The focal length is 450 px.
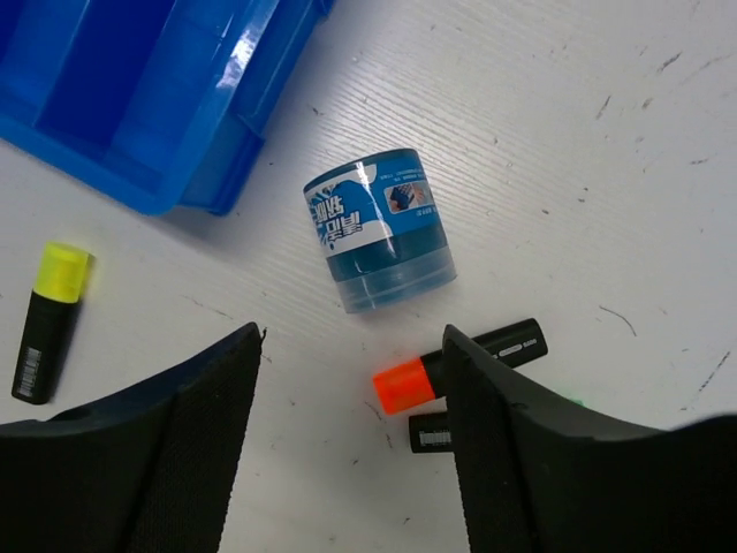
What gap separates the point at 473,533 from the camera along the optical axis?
105 millimetres

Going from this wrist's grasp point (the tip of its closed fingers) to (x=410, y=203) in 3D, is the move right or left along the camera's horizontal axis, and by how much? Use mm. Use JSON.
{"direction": "right", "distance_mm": 26}

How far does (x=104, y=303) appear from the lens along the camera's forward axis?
29.1cm

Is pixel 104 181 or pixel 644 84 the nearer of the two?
pixel 104 181

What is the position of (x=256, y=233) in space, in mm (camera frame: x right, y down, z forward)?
(-70, -31, 280)

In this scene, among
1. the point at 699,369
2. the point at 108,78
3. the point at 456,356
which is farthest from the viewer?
the point at 699,369

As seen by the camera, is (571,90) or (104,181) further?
(571,90)

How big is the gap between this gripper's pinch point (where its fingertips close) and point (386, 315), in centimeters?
13.2

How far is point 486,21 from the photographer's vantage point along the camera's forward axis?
260 mm

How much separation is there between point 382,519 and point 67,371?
0.757ft

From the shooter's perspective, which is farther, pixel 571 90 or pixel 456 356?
pixel 571 90

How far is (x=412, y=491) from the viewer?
0.952ft

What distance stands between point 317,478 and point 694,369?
24.5cm

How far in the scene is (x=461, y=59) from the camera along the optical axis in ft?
0.861

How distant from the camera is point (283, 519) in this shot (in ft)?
0.978

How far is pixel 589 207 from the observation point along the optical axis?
26.6cm

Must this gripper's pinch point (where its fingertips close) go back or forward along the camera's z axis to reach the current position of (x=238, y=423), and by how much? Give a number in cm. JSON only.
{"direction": "back", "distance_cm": 2.3}

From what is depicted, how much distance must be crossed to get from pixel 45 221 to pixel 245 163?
0.141 metres

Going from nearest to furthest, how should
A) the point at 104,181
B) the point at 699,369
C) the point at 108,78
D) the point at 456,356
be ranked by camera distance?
the point at 456,356
the point at 104,181
the point at 108,78
the point at 699,369

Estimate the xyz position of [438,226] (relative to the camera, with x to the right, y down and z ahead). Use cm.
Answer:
(3.4, -2.8, 22.0)

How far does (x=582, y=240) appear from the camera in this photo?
10.56 inches

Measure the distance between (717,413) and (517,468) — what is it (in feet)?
0.914

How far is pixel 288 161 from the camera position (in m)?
0.275

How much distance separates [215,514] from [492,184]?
22.6cm

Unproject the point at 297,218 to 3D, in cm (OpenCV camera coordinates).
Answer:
(-4.4, -4.0, 27.8)

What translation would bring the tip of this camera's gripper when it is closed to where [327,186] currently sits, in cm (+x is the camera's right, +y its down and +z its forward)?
(-1.3, -6.3, 6.5)

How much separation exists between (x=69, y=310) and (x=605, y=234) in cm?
33.4
